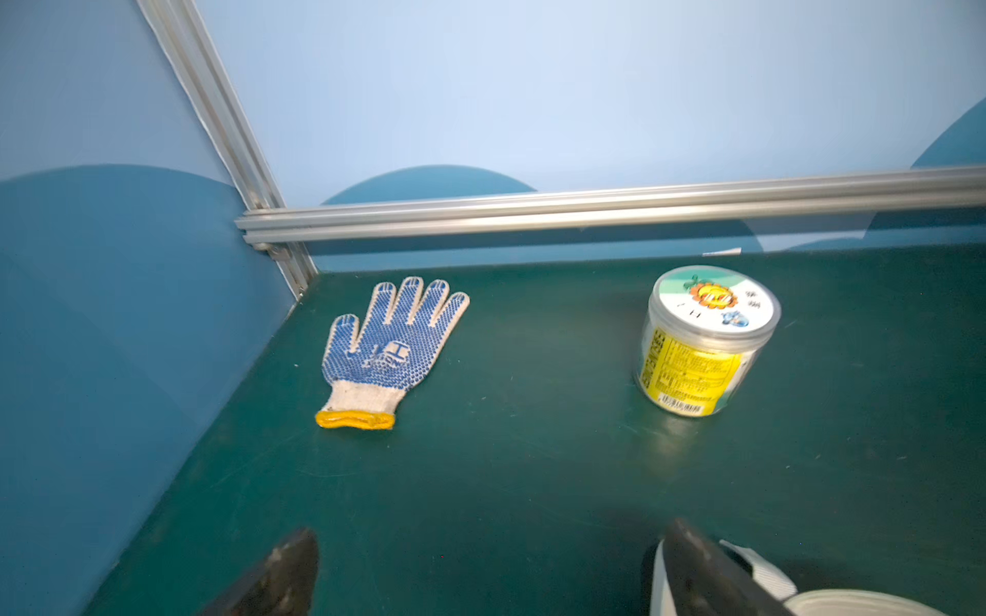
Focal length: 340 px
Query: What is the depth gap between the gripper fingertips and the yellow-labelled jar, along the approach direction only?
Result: 0.133 m forward.
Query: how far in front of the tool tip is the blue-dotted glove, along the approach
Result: Close to 0.242 m.
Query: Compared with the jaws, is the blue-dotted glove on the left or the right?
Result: That's left.
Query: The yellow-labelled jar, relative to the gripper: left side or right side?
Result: My answer: right.
